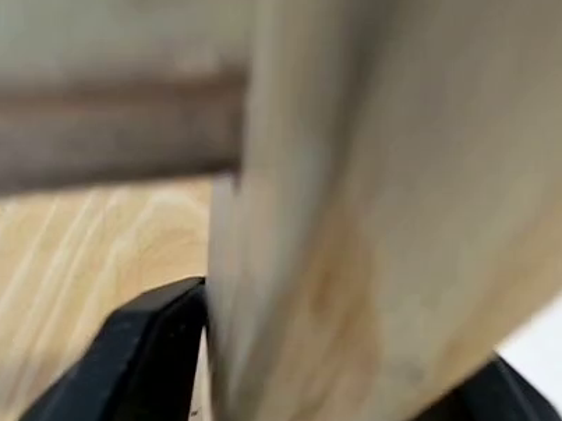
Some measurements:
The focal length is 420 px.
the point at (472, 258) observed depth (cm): 4.6
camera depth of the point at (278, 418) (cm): 6.2
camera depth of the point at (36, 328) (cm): 15.7
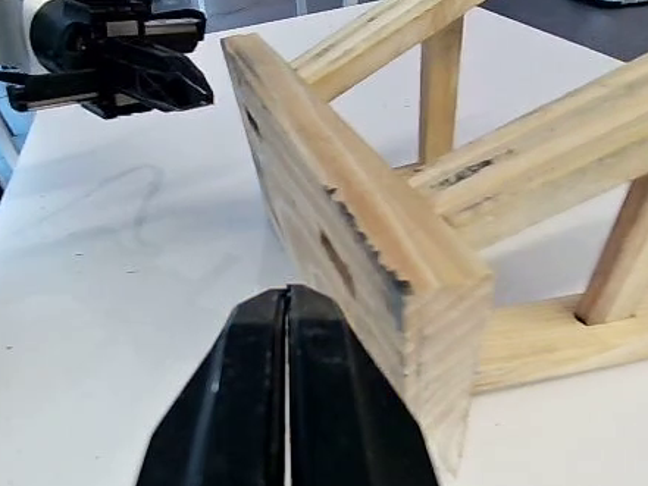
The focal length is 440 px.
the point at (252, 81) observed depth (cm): 22.8
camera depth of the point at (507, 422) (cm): 22.2
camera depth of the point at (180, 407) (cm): 6.3
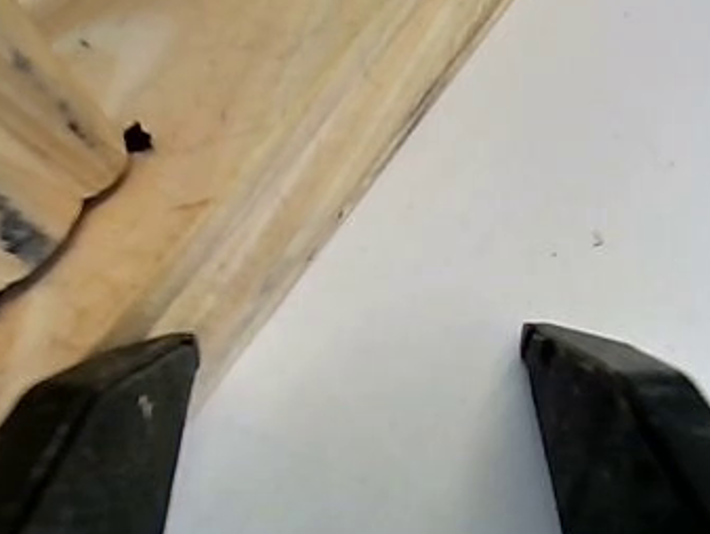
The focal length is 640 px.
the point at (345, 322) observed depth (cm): 11.2
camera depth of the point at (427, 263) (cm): 11.3
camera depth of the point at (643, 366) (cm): 7.3
